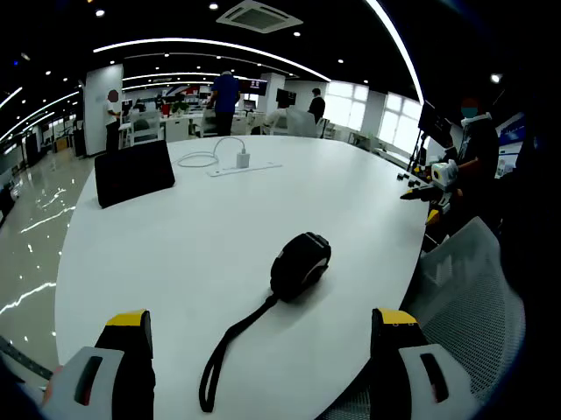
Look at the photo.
Question: Is the tape measure seen at 300,261 more remote from the camera than the point at 408,319?
Answer: yes

Question: Does the point at 262,108 or the point at 152,287 sit farther from the camera?
Answer: The point at 262,108 sits farther back.

Question: What depth would a depth sensor at the camera report for the point at 394,228? Round it.
Answer: The point at 394,228 sits about 0.45 m away.

Question: Say whether the point at 304,282 sits closer to the lens than the point at 166,195 does.
Answer: yes

